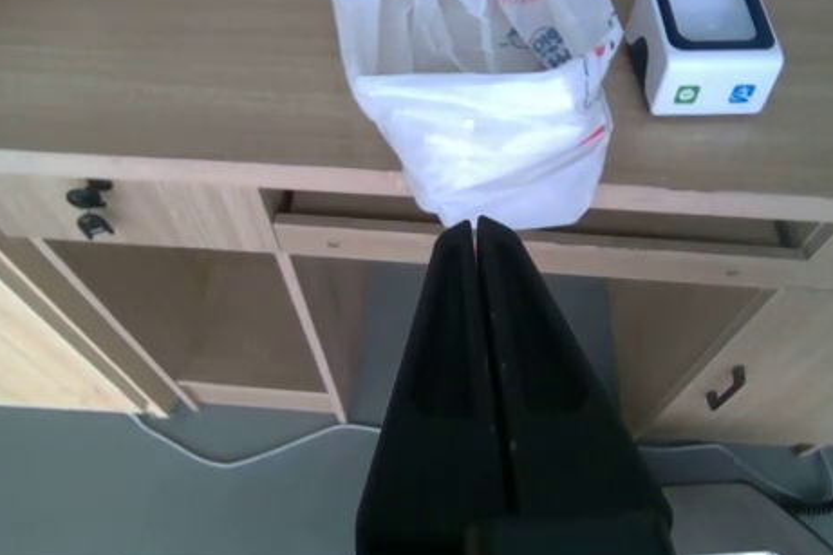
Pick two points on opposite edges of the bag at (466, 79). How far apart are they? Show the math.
Physical size ~ 16.4 cm
Opposite edges: (349, 79), (602, 79)
Apparent size = 602 - 349 = 253 px
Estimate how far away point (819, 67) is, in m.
0.512
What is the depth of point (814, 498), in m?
0.936
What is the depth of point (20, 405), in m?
0.952
